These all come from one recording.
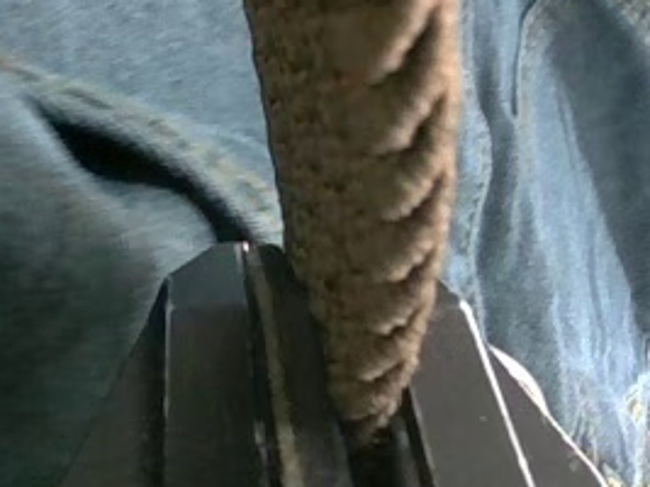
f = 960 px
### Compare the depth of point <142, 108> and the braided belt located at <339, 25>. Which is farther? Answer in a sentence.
Of point <142, 108> and the braided belt located at <339, 25>, the one sitting further away is point <142, 108>.

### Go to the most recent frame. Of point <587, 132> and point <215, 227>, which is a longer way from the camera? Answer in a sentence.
Given point <587, 132> and point <215, 227>, the farther one from the lens is point <587, 132>.

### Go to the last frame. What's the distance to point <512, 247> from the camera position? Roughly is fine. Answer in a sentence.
Point <512, 247> appears at a camera distance of 0.22 m.

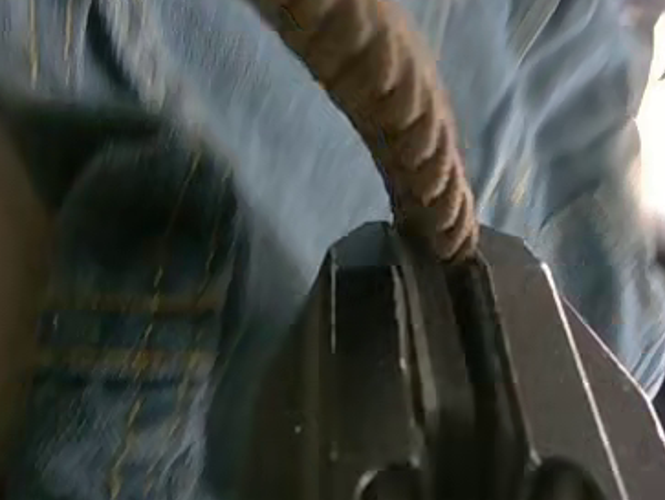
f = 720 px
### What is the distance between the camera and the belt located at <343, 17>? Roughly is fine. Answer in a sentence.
The belt located at <343, 17> lies at roughly 0.06 m from the camera.

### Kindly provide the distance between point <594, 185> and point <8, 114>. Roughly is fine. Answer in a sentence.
From point <594, 185> to point <8, 114> it is 0.26 m.

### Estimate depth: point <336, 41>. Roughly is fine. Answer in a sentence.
The camera is separated from point <336, 41> by 0.06 m.

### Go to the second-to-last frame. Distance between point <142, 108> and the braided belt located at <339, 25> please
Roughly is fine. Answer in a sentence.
Taking depth into account, point <142, 108> and the braided belt located at <339, 25> are 0.08 m apart.

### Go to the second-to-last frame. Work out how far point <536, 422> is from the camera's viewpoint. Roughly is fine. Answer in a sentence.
From where the picture was taken, point <536, 422> is about 0.07 m away.

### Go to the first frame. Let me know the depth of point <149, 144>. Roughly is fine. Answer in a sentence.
Point <149, 144> appears at a camera distance of 0.12 m.

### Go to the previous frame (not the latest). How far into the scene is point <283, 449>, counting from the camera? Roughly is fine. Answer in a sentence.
The range from the camera to point <283, 449> is 0.06 m.

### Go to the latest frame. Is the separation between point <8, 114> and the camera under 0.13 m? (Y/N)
Y.

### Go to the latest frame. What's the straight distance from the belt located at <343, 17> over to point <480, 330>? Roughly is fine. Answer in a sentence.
The belt located at <343, 17> and point <480, 330> sit about 0.03 m from each other.

